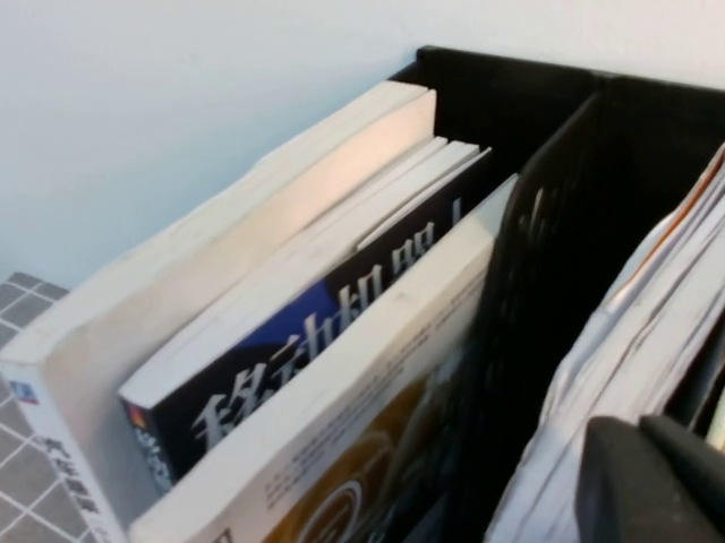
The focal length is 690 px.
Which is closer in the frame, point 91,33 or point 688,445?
point 688,445

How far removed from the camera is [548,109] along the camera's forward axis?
11.51 inches

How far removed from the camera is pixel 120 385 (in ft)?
0.62

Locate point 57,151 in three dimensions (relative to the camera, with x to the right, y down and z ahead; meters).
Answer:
(-0.214, -0.096, 0.489)

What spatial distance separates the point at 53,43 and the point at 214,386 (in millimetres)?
325

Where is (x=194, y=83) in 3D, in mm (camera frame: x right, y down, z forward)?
(-93, -115, 390)

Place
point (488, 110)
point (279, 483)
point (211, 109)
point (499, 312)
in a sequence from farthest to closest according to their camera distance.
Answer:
point (211, 109)
point (488, 110)
point (499, 312)
point (279, 483)

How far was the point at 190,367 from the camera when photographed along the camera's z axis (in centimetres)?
18.4

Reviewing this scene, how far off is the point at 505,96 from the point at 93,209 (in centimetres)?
33.9

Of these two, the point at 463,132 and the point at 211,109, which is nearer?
the point at 463,132

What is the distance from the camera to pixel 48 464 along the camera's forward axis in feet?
1.56

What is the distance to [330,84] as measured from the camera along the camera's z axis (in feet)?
1.16

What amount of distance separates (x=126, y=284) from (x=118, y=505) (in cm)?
6.7

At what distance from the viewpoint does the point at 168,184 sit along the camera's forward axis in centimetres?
45.7

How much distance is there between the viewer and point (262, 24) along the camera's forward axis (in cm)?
34.6

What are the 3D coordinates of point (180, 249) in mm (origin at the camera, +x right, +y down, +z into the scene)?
(-51, -10, 195)

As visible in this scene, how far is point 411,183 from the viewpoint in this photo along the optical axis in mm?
260

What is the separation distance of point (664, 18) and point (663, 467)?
22.6cm

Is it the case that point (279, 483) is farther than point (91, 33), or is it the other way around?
point (91, 33)

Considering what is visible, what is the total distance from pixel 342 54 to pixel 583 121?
0.13m

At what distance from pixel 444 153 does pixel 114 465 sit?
0.17 meters

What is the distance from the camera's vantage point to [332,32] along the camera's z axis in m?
0.33

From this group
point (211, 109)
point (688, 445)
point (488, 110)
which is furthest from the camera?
point (211, 109)
